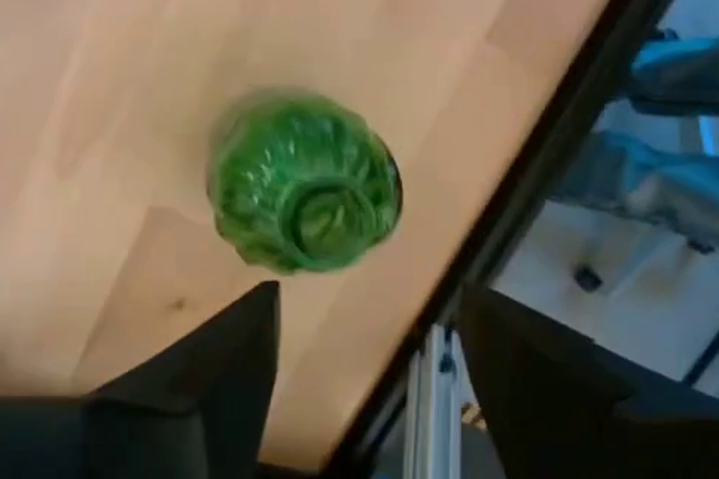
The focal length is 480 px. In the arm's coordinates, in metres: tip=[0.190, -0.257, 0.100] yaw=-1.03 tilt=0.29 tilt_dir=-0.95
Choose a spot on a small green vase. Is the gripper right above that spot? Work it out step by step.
Small green vase: pixel (305, 200)
Going straight down, the gripper lands at: (315, 234)
Gap right in the image ≈ -0.003 m
Gap up in the image ≈ 0.011 m
Image right, in the arm's axes = (cos(yaw), sin(yaw)) = (cos(-1.03), sin(-1.03)) = (0.515, -0.857)
Image up, in the arm's axes = (-sin(yaw), cos(yaw)) = (0.857, 0.515)
Move = gap right × image right + gap up × image up = -0.003 × (0.515, -0.857) + 0.011 × (0.857, 0.515) = (0.008, 0.008) m
Target = tip + move = (0.190, -0.257) + (0.008, 0.008) = (0.198, -0.249) m
Distance to move = √(0.008² + 0.008²) = 0.011 m
Lined up (within 0.02 m)? 0.011 < 0.02, so yes
